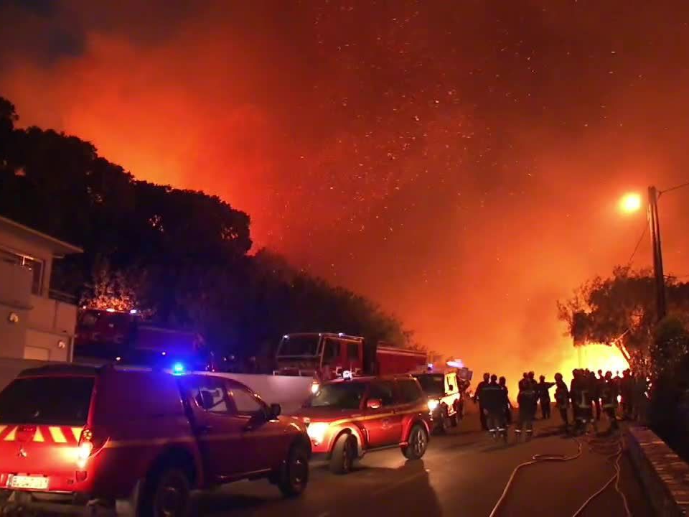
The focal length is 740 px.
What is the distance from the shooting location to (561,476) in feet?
41.6

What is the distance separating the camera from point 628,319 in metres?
50.1

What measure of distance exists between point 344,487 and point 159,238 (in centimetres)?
3442

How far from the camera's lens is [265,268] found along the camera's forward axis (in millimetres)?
50678

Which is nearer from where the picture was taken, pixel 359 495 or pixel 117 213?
pixel 359 495

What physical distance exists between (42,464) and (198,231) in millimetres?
39172

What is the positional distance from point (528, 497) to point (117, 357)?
20.9 metres

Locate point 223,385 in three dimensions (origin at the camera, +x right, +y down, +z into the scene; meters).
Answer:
(-1.70, 1.78, 10.53)

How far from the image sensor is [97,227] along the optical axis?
41.6 meters

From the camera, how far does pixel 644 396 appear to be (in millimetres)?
18910

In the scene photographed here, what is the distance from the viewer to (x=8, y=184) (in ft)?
112

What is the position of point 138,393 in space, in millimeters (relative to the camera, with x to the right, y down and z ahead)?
(-2345, 1546, 8598)

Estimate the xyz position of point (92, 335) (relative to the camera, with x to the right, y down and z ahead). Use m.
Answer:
(-9.77, 3.00, 29.30)

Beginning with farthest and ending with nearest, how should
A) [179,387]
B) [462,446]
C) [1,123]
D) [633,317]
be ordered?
[633,317] > [1,123] > [462,446] > [179,387]

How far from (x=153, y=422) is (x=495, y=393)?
12680 mm

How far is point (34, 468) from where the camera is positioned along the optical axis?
7.81 metres

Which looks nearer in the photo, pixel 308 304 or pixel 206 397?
pixel 206 397

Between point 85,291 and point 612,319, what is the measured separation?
34.2 m

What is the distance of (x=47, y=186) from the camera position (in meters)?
36.8

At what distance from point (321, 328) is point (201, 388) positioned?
1686 inches

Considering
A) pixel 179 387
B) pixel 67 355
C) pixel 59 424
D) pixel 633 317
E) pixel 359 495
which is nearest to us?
pixel 59 424

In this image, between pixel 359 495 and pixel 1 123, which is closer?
pixel 359 495

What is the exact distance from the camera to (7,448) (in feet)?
26.1
